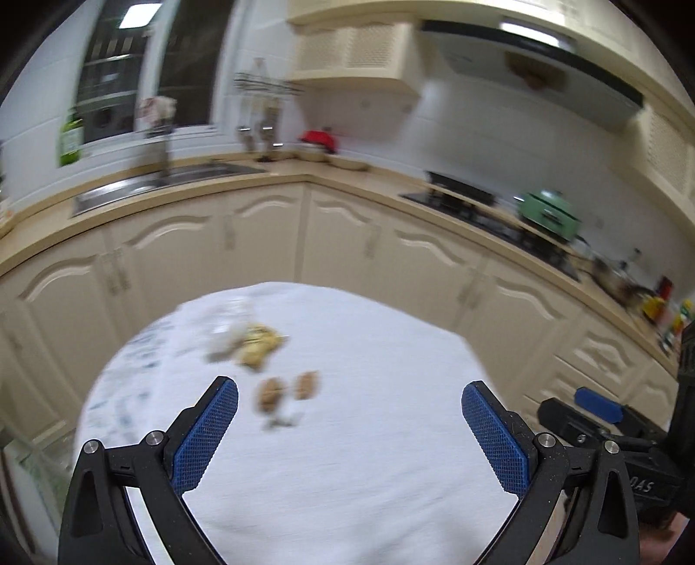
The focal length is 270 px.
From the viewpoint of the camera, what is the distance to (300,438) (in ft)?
0.929

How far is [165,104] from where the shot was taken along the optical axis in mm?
773

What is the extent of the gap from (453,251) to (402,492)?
0.934m

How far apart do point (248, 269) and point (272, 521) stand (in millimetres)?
1108

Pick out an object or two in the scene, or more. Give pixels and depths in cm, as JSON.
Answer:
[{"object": "table", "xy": [369, 435], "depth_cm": 30.3}, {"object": "trash", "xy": [265, 348], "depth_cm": 38.9}]

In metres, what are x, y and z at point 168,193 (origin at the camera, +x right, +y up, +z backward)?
(-0.572, 0.342, -0.698)

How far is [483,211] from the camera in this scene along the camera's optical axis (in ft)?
3.593

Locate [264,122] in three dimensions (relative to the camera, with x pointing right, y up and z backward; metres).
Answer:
(-0.519, 1.078, -1.381)

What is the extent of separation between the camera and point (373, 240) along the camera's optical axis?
119.6 centimetres

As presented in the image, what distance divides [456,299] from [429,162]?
33.45 inches

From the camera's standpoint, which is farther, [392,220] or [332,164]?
[332,164]

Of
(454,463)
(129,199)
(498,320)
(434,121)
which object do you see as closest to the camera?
(454,463)

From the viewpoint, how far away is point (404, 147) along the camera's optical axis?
4.771 ft

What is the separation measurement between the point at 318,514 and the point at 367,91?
1897mm

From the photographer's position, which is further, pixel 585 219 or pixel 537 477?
pixel 585 219

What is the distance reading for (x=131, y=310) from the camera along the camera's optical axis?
29.33 inches

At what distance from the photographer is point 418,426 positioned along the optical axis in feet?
1.053

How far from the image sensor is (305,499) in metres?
0.223
